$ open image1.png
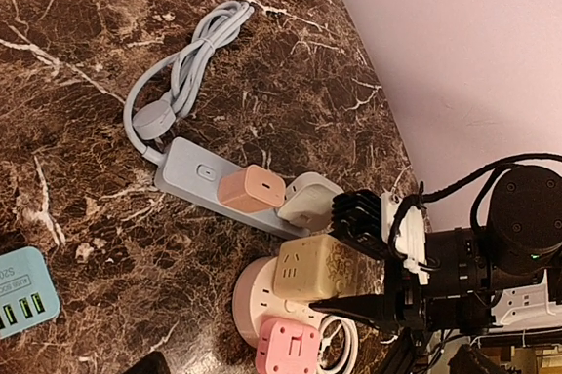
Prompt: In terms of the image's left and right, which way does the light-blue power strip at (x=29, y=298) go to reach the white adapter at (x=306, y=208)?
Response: right

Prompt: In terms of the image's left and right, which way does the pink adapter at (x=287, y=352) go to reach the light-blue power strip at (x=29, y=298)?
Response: left

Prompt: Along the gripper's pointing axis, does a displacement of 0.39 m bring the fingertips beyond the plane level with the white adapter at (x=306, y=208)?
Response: yep

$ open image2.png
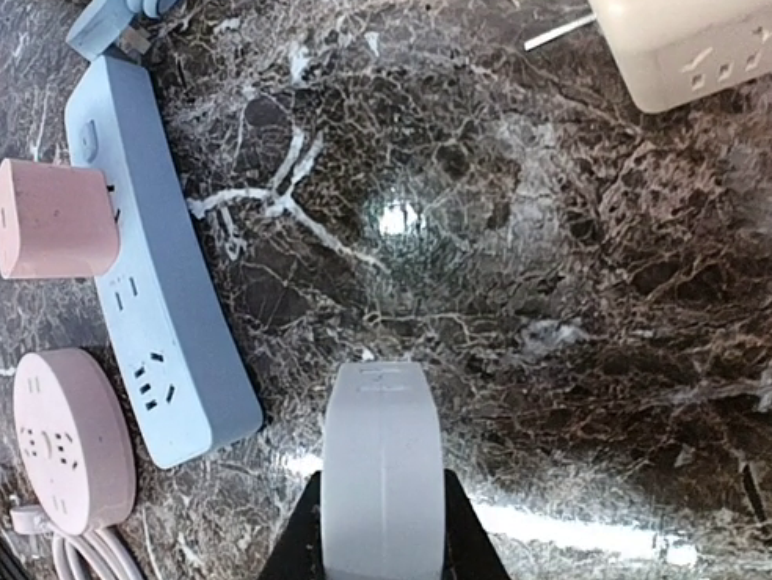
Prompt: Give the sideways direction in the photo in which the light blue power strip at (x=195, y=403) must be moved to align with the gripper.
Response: right

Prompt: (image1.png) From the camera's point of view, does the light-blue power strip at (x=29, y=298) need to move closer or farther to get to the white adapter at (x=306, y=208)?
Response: farther

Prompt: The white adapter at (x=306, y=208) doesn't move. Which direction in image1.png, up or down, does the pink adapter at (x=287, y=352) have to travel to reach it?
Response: up

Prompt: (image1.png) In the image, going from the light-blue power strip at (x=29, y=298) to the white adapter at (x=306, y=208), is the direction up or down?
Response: up

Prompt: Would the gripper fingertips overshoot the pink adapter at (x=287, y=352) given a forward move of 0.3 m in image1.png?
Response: yep

